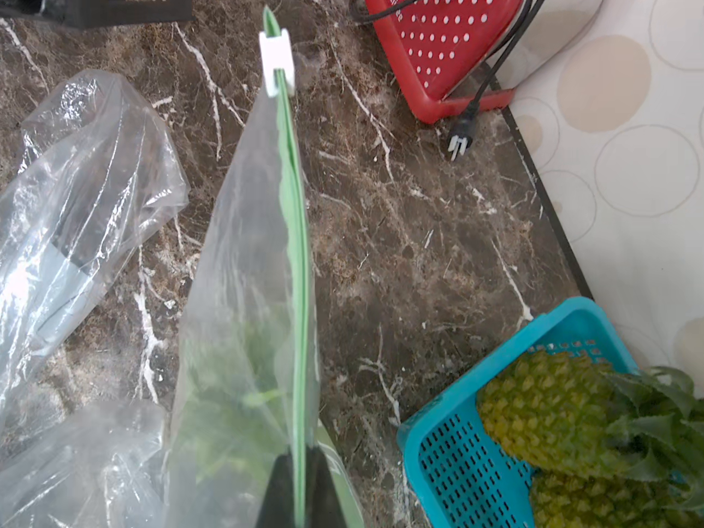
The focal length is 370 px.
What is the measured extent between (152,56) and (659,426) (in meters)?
0.58

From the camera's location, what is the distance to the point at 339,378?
1.375ft

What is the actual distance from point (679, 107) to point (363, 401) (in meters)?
0.46

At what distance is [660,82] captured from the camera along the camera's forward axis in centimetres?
46.2

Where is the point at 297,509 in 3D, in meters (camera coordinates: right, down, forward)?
(-0.011, 0.045, 0.071)

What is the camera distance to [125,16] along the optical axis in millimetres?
174

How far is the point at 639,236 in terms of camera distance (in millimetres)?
527

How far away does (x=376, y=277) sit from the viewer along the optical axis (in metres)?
0.46

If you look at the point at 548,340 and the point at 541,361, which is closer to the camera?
the point at 541,361

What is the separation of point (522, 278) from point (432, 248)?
13.5 centimetres

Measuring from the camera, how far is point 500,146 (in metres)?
0.56

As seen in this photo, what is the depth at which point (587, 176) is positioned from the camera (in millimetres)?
556

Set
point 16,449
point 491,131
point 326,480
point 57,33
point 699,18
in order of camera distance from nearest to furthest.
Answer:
point 326,480 < point 16,449 < point 57,33 < point 699,18 < point 491,131

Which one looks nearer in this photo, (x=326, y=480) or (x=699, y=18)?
(x=326, y=480)

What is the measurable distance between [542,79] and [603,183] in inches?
6.25

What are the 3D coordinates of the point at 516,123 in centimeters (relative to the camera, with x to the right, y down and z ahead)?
(24.8, -20.4, 61.3)

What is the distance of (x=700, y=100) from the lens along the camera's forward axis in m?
0.44

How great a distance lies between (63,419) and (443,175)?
51.5 centimetres

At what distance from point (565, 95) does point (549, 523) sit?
491 millimetres

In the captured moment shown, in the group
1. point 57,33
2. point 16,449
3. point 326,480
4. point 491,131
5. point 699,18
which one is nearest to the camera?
point 326,480

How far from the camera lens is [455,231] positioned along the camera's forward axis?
0.51 metres

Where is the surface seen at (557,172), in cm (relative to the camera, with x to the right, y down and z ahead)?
(29.3, -12.5, 58.8)

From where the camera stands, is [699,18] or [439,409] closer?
[439,409]
